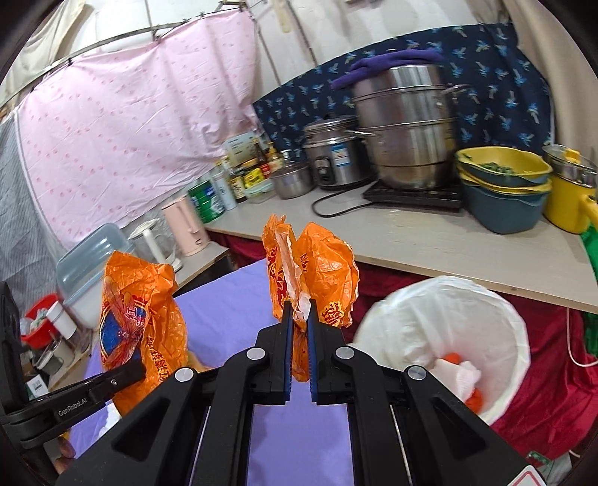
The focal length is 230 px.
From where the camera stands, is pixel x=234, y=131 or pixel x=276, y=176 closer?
pixel x=276, y=176
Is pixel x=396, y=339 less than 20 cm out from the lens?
no
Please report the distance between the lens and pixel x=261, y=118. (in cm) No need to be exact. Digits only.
120
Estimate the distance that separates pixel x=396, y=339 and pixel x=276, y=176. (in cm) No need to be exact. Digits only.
75
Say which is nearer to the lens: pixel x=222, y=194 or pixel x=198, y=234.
pixel x=198, y=234
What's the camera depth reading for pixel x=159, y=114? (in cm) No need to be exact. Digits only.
82
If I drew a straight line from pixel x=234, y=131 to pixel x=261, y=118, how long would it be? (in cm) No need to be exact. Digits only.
18
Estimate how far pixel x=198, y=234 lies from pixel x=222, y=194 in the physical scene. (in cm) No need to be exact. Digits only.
26
